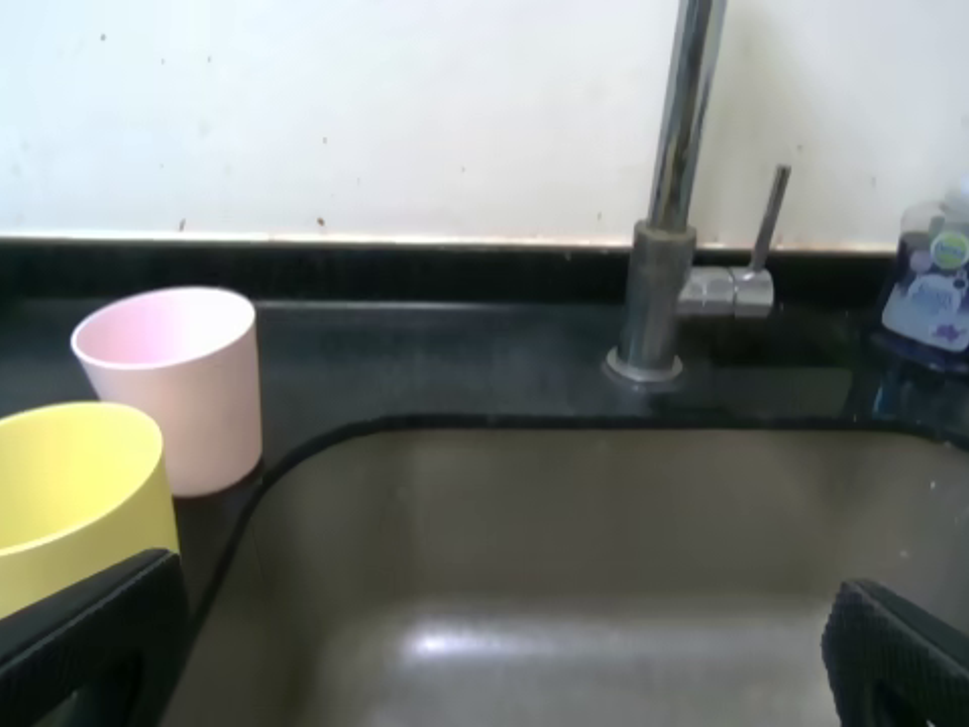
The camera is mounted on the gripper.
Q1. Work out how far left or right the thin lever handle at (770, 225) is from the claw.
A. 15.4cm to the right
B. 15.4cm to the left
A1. A.

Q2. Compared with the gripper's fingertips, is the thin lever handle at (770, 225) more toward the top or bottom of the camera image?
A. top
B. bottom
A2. A.

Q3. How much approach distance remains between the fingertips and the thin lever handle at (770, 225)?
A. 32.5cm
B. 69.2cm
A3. A.

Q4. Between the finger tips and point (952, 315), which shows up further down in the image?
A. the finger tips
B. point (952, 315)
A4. A.

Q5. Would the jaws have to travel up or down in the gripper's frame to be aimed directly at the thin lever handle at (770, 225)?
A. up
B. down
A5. B.

